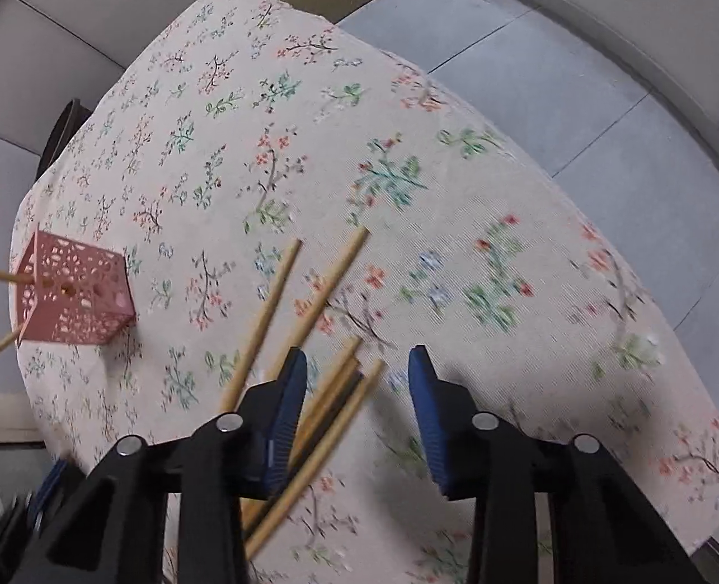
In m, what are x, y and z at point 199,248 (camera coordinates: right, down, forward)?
(-0.114, -0.030, 0.227)

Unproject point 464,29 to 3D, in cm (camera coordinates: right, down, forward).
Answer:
(21.0, -51.6, 51.3)

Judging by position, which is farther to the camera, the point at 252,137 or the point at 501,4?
the point at 501,4

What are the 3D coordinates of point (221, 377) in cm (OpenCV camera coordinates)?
(-8.7, 5.5, 20.3)

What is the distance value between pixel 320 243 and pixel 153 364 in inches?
6.64

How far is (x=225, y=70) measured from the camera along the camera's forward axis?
254 mm

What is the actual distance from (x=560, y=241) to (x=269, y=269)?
6.27 inches

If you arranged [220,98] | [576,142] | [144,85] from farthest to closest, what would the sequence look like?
1. [576,142]
2. [144,85]
3. [220,98]

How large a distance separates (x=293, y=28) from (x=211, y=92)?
0.310 ft

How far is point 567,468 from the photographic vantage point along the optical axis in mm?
62

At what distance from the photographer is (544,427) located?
0.135m

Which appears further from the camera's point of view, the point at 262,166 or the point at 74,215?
the point at 74,215

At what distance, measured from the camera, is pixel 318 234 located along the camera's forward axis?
0.627ft

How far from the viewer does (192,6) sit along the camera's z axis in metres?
0.321

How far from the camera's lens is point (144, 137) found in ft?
0.944

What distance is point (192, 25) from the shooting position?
30.4cm

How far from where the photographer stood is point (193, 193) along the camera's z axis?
0.239 meters

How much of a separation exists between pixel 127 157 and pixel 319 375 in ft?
1.054

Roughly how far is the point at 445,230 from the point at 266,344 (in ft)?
0.384

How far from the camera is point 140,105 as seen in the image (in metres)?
0.307

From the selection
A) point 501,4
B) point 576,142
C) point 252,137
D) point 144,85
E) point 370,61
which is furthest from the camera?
point 501,4

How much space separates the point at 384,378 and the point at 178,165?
0.794ft

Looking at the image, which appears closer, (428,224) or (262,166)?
(428,224)
